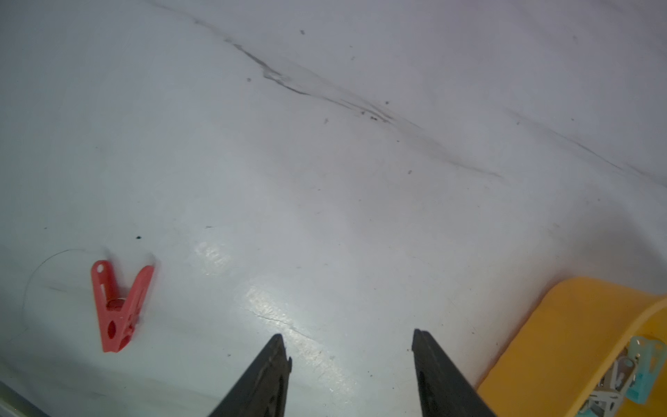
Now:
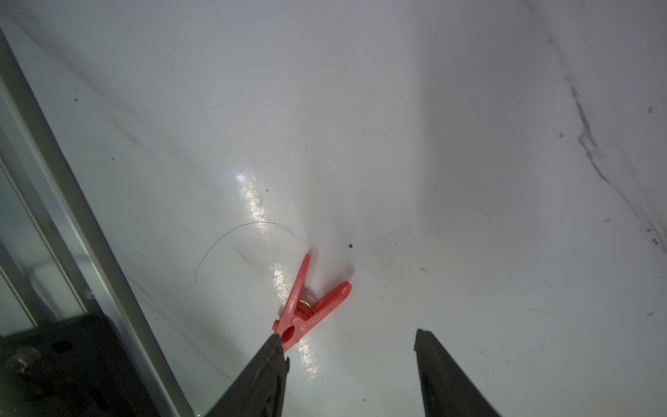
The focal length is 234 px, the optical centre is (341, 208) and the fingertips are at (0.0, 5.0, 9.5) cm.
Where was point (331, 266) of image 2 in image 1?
[132, 260]
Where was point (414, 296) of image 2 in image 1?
[213, 249]
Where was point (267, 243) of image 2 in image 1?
[69, 268]
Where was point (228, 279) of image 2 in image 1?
[53, 314]
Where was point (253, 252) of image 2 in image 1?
[62, 281]
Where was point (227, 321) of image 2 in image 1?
[72, 348]
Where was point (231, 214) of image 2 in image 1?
[27, 260]
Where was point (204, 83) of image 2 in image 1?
out of view
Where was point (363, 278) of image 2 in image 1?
[163, 257]
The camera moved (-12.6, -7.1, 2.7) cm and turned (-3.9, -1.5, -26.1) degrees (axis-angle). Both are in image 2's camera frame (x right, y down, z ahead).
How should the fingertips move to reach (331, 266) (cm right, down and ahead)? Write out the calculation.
Match in image 1: (132, 260)
Lens distortion: small
Without the rotation = (132, 260) rotated by (3.9, 1.5, 26.1) degrees = (144, 150)
Disparity in x = 144 − 331 = -187 px
Pixels from centre = 144 − 341 = -197 px
Depth = (focal length × move right − pixels from centre × move ahead) ÷ disparity = (234 × (-12.6) − (-197) × 2.7) ÷ (-187) = (-2948.4 − (-531.9)) ÷ (-187) = -2416.5 ÷ (-187) = 12.9 cm
Right of the camera ≈ -0.5 cm
Down from the camera ≈ 3.0 cm
Offset = (right, down, depth) − fingertips = (-0.5, 3.0, 12.9) − (0.0, 5.0, 9.5) = (-0.5, -2.0, 3.4) cm
Between the fingers? no
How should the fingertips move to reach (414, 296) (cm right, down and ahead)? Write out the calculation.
Match in image 1: (213, 249)
Lens distortion: small
Without the rotation = (213, 249) rotated by (3.9, 1.5, 26.1) degrees = (219, 175)
Disparity in x = 219 − 414 = -195 px
Pixels from centre = 219 − 341 = -122 px
Depth = (focal length × move right − pixels from centre × move ahead) ÷ disparity = (234 × (-12.6) − (-122) × 2.7) ÷ (-195) = (-2948.4 − (-329.4)) ÷ (-195) = -2619 ÷ (-195) = 13.4 cm
Right of the camera ≈ 4.2 cm
Down from the camera ≈ 4.7 cm
Offset = (right, down, depth) − fingertips = (4.2, 4.7, 13.4) − (0.0, 5.0, 9.5) = (4.2, -0.3, 3.9) cm
Between the fingers? no
